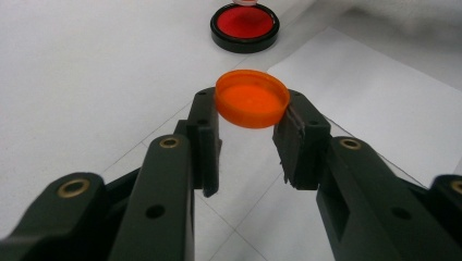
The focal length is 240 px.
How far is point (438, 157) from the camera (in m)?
0.17
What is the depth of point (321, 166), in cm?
8.5
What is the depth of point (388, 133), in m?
0.18
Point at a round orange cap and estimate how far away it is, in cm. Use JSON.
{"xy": [251, 98], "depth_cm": 10.6}
